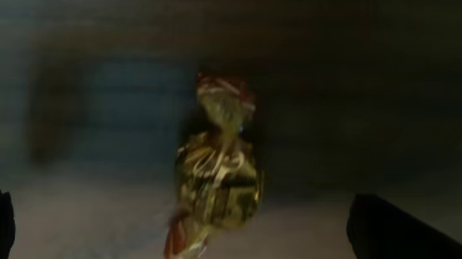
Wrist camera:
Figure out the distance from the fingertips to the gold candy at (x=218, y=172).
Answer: 13mm.
